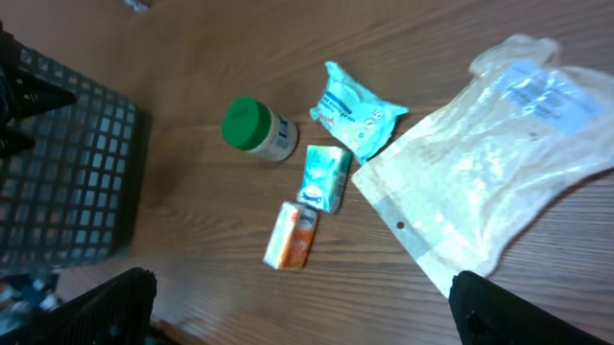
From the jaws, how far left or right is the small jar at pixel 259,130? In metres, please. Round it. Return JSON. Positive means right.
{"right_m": -0.06}
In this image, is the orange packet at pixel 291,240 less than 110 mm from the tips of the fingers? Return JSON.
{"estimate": false}
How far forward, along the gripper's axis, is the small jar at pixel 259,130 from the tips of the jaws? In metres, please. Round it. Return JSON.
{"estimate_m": 0.29}
